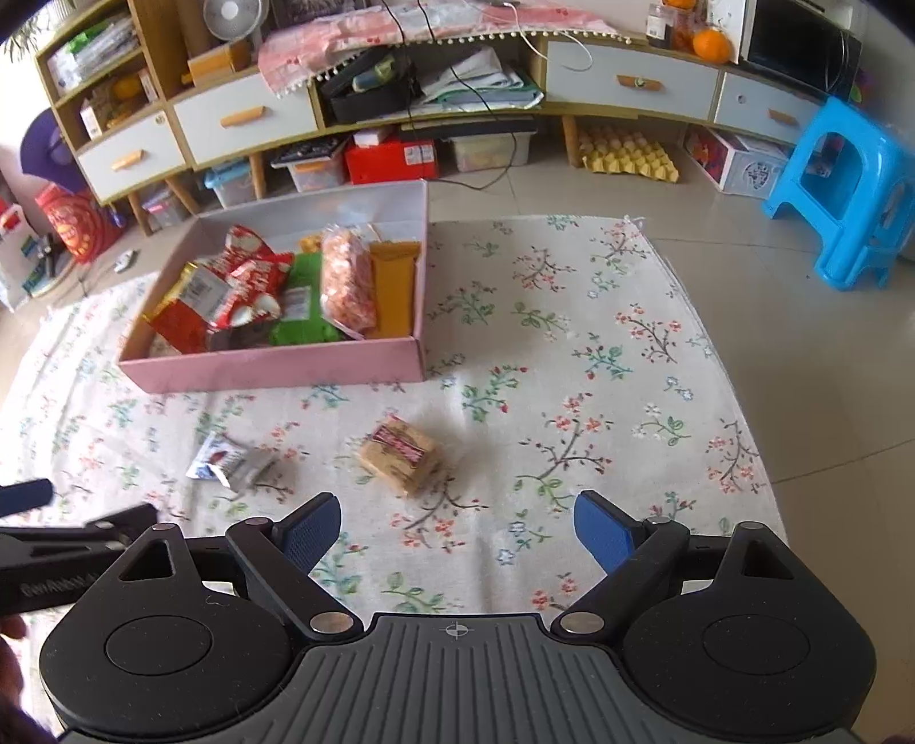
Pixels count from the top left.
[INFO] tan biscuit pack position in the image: (401, 461)
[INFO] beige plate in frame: no
